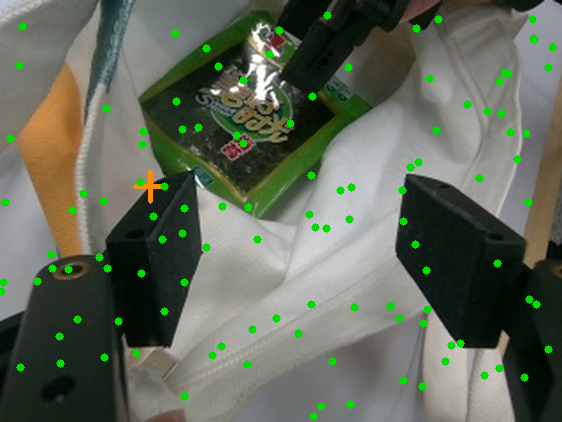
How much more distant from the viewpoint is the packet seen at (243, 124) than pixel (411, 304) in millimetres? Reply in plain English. Behind pixel (411, 304), at a greater camera distance, sits the packet seen at (243, 124), by 77 mm.
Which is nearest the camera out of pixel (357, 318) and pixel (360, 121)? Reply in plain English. Between pixel (357, 318) and pixel (360, 121), the one more in the foreground is pixel (357, 318).
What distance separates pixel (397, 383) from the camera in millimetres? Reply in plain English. From the viewpoint of this photo, pixel (397, 383) is 200 mm away.
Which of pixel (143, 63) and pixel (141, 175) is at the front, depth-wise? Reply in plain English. Of pixel (143, 63) and pixel (141, 175), the camera is closer to pixel (141, 175).
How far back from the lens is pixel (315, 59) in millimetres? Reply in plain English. The range from the camera to pixel (315, 59) is 203 mm.
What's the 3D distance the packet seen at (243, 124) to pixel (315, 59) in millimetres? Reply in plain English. The real-world distance between the packet seen at (243, 124) and pixel (315, 59) is approximately 55 mm.
